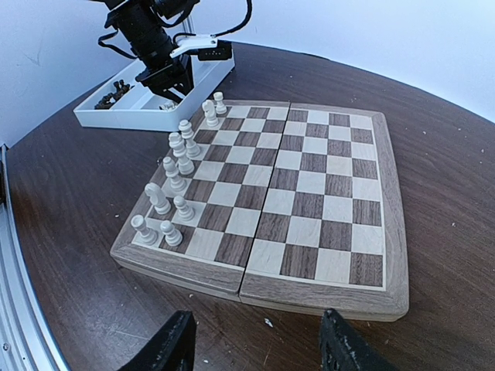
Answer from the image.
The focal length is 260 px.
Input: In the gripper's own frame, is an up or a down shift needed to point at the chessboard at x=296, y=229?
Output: down
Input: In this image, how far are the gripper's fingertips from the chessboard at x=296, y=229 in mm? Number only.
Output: 150
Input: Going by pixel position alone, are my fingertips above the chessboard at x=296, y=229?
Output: no
